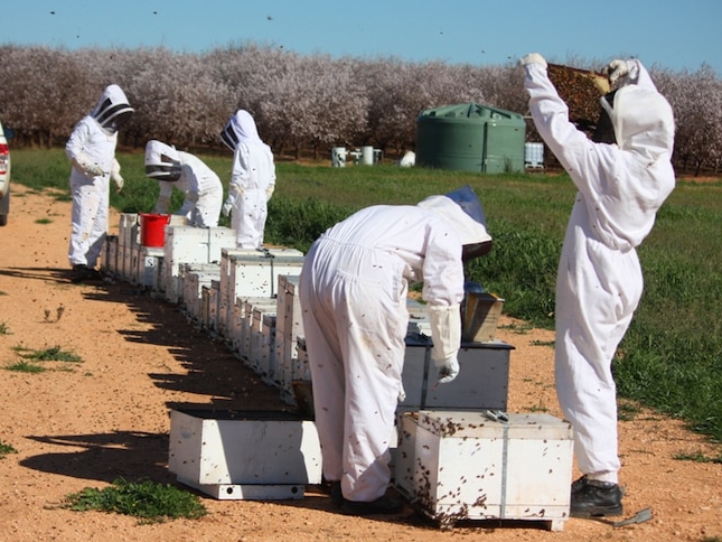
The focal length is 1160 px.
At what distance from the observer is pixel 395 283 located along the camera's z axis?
255 inches

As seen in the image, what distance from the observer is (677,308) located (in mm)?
13920

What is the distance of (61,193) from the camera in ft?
103

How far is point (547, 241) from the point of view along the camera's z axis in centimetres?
1816

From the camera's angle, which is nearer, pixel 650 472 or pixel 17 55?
pixel 650 472

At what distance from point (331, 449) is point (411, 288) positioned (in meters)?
9.96

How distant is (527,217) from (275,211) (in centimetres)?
531

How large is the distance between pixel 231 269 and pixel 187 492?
4.86 m

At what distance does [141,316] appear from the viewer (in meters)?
13.9

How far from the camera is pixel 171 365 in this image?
36.6 ft

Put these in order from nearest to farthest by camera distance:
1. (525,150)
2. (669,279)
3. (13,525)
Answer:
(13,525) → (669,279) → (525,150)

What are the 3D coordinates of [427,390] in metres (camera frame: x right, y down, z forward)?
(0.44, 0.80, 7.80)

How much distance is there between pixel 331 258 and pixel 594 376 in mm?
1663

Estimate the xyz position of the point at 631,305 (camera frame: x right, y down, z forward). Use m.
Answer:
(1.56, 0.20, 6.76)

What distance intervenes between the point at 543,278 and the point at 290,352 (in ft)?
25.1

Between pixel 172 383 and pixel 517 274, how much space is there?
7.68 meters

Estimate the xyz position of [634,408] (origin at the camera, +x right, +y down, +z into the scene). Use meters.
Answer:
(2.34, 1.17, 10.06)

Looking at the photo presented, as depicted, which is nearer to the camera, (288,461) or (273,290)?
(288,461)

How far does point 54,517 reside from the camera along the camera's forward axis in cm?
631

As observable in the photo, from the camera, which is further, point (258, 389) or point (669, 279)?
point (669, 279)

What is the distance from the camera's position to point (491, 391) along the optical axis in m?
7.89

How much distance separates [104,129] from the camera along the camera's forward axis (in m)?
16.2

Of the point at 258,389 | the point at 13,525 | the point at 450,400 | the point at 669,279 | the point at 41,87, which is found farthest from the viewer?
the point at 41,87
